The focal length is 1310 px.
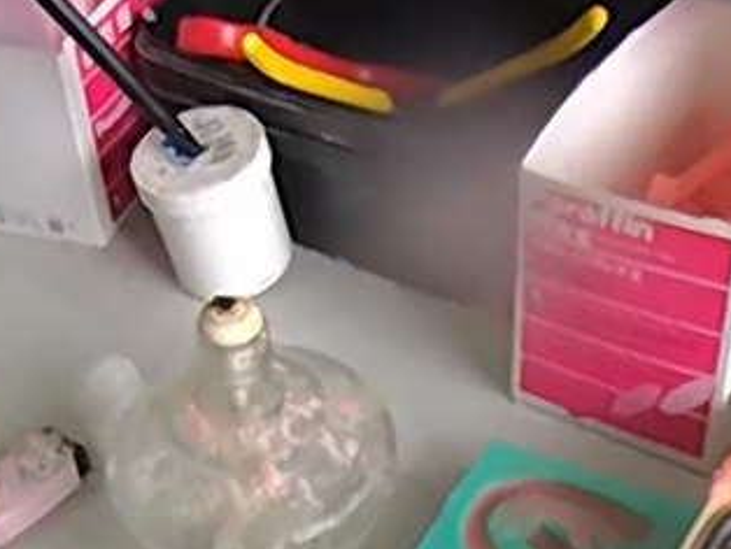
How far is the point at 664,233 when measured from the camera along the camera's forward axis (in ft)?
1.426

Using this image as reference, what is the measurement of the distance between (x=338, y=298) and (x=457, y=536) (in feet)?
0.527

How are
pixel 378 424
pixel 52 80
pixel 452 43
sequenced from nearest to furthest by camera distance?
pixel 378 424
pixel 52 80
pixel 452 43

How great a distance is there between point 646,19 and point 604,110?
1.63 inches

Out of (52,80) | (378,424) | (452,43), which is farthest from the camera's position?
(452,43)

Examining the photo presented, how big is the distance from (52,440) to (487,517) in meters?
0.162

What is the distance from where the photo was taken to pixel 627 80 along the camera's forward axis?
0.523 metres

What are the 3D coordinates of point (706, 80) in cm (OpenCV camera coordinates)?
(14.0, -8.0, 57.6)

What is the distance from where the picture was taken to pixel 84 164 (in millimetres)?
582

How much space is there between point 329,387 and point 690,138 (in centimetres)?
23.0

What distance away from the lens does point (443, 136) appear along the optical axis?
0.572 m

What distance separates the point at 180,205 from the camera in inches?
20.60

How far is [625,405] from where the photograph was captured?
481mm

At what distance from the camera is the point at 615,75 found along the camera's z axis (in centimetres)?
51.2

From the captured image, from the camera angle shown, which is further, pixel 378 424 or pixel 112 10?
pixel 112 10

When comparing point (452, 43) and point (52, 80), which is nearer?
point (52, 80)

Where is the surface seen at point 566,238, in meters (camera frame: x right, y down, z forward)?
(0.066, -0.012, 0.452)

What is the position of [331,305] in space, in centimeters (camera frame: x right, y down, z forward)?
(-1.5, 1.4, 56.4)

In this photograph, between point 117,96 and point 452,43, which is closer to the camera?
point 117,96

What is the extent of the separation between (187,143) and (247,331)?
0.546 feet

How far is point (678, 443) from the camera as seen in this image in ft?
1.568

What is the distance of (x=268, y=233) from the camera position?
553mm

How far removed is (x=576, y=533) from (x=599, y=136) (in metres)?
0.163
